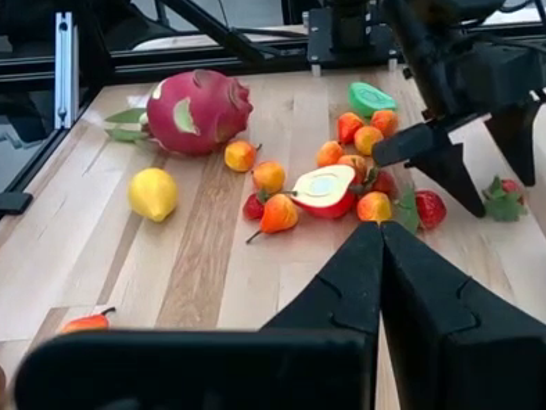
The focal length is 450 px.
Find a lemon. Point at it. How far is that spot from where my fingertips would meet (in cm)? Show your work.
Where the fingertips would meet: pixel (381, 239), depth ≈ 10.9 cm
Lemon: pixel (153, 186), depth ≈ 40.1 cm
Ahead = object depth − fingertip depth = 40.1 − 10.9 = 29.2 cm
Right of the fingertips ≈ -17.4 cm
Down from the fingertips ≈ 0.2 cm
Straight-line distance = √(ahead² + right² + down²) = √(29.2² + (-17.4)² + 0.2²) = 34.0 cm
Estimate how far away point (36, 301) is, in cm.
35.0
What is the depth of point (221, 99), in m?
0.45
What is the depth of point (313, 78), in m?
0.63
